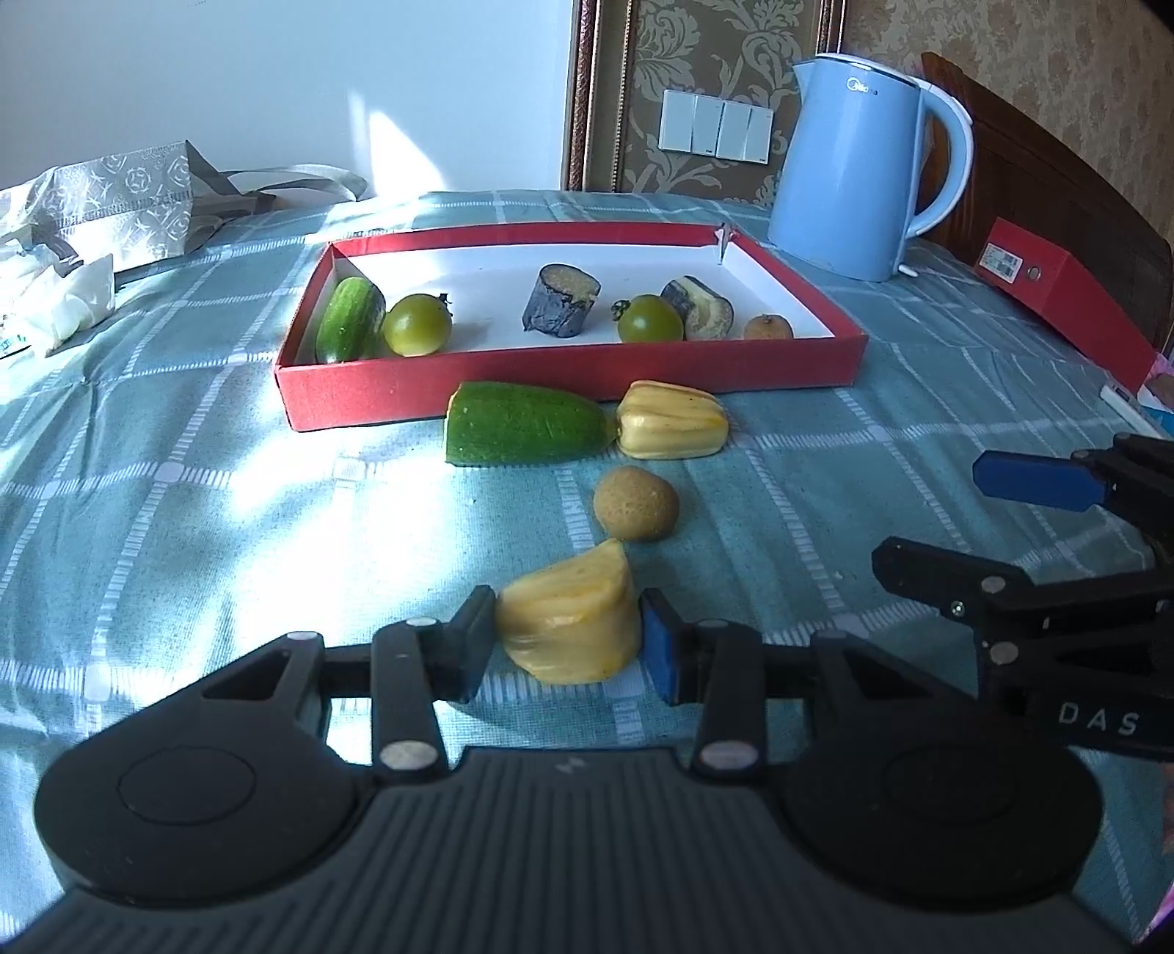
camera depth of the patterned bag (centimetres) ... 36.9
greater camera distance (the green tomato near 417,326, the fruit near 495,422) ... green tomato
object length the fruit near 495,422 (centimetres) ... 6.7
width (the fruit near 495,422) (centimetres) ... 3.0
